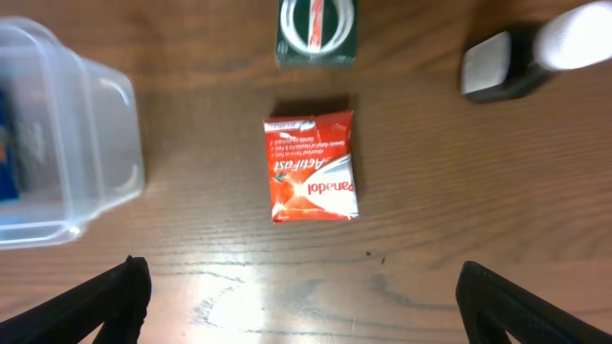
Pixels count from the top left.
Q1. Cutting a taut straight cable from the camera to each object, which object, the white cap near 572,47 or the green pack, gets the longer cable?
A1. the green pack

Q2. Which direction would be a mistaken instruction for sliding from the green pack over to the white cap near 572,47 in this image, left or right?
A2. left

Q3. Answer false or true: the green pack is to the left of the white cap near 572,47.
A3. true

